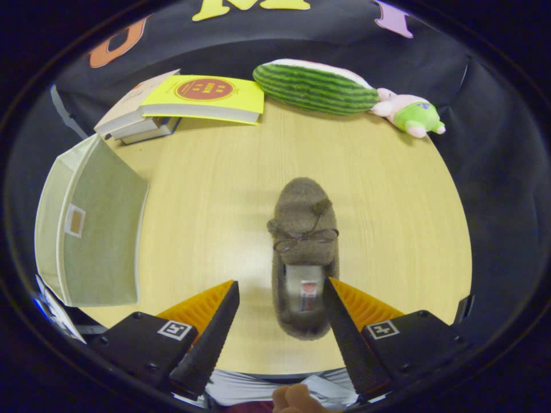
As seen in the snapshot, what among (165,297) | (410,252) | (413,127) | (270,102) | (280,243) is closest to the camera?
(280,243)

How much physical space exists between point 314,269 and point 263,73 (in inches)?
17.99

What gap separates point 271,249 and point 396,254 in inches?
8.91

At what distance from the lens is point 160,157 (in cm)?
35.1

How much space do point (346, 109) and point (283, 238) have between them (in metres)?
0.352

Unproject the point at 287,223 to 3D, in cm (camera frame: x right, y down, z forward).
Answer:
(1.3, 2.3, 21.2)

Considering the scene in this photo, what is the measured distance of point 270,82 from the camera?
1.102ft

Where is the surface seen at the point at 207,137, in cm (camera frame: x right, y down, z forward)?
(-15.0, -17.4, 37.1)

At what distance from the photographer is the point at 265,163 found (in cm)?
34.5

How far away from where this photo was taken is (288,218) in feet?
0.709

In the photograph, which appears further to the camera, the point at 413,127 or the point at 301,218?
the point at 413,127

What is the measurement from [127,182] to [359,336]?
385mm

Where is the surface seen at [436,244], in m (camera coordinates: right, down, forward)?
(0.350, 0.091, 0.290)

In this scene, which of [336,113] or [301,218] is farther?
[336,113]

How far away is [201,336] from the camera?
68mm

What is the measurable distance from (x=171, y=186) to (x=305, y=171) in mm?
259

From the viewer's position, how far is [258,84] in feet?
1.349

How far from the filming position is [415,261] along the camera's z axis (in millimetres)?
276

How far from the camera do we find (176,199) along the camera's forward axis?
314 millimetres

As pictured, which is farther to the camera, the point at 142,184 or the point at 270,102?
the point at 270,102

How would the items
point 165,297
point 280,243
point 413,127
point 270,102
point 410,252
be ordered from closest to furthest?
point 280,243 → point 165,297 → point 410,252 → point 413,127 → point 270,102

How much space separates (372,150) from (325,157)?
0.126m

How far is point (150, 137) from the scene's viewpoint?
361 millimetres
